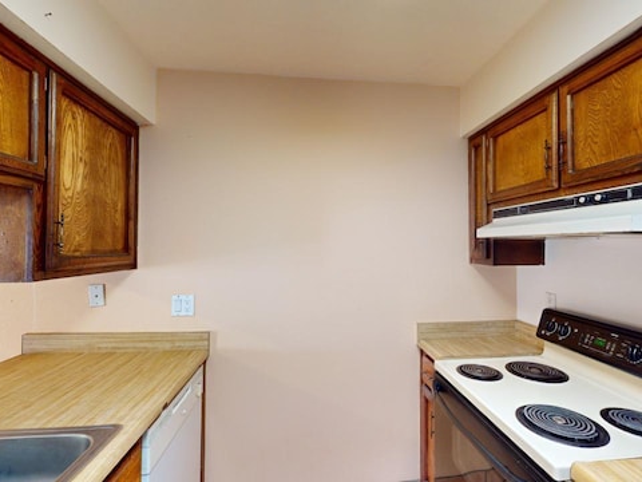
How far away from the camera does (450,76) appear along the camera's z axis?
1.97 meters

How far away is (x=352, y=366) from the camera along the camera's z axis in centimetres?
202

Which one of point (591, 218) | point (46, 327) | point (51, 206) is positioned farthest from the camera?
point (46, 327)

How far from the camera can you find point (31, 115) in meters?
1.27

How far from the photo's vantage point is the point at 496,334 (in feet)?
6.80

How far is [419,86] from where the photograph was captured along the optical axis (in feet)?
6.77

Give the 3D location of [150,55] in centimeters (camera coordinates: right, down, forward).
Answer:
(-85, -93, 185)

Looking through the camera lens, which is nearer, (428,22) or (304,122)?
(428,22)

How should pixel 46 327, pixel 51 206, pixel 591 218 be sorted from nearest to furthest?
1. pixel 591 218
2. pixel 51 206
3. pixel 46 327

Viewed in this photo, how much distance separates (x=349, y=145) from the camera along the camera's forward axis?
2.03 meters

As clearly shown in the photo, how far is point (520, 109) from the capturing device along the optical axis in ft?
5.27

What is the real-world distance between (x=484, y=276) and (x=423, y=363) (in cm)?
63

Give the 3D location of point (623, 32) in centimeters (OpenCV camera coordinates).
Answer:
(94, -64, 105)

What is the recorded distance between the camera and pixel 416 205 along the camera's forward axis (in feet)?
6.75

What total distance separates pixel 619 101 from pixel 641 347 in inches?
34.4

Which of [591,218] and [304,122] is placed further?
[304,122]

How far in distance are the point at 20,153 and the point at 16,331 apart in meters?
1.13

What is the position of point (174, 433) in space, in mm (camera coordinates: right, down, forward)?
(-582, 771, 1476)

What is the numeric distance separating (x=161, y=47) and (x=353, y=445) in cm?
230

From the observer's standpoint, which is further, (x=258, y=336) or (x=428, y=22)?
(x=258, y=336)

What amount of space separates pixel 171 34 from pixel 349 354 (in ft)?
5.97

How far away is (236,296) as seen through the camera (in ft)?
6.55

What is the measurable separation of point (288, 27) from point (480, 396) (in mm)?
1700
